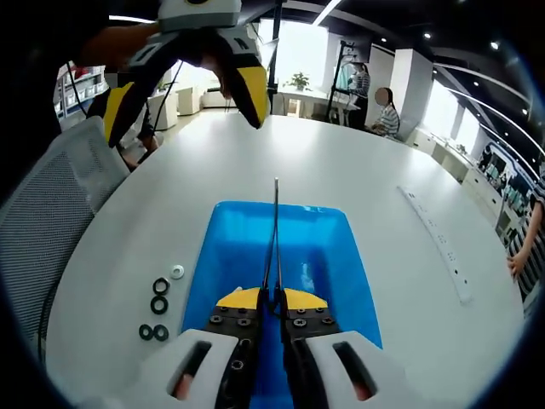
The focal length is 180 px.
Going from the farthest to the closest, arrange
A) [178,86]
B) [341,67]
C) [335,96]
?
[178,86] → [335,96] → [341,67]

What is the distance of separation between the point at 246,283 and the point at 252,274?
0.036ft

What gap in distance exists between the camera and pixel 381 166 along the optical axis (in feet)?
1.32

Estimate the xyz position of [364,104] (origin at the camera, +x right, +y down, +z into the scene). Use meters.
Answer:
(1.178, -1.348, 1.823)

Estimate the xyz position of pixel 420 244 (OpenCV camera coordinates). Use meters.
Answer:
(0.230, 0.057, 0.209)

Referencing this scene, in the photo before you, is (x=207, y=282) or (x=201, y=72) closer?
(x=207, y=282)

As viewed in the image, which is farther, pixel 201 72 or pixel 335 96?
pixel 201 72

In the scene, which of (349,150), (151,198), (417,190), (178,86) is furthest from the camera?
(178,86)

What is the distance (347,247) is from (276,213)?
0.233 ft

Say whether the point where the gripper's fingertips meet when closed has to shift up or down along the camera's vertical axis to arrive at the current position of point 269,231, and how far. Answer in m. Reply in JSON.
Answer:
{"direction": "up", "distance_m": 0.039}

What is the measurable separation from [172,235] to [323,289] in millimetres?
174

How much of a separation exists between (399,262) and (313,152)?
0.30m

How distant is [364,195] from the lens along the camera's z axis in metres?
0.29

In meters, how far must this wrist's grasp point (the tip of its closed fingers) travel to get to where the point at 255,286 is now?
0.04

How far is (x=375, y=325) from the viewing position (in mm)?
84

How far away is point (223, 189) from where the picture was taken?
0.850ft

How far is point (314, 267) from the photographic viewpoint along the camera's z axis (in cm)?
17.3

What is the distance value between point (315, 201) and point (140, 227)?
0.25 m

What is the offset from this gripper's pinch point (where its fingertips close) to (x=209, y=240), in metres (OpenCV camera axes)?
(-0.053, -0.037, 0.003)

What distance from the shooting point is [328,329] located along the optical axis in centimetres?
6.1

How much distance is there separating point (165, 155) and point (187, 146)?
6.2cm

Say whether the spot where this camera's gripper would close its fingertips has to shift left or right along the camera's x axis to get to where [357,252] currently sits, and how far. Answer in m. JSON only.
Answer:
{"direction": "right", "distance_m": 0.062}

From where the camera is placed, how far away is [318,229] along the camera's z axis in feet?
0.58

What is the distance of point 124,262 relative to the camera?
0.475 ft

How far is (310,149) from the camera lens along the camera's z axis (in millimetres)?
410

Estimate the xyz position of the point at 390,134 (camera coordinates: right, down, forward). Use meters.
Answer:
(1.340, -0.855, 1.620)

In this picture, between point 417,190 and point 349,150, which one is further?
point 349,150
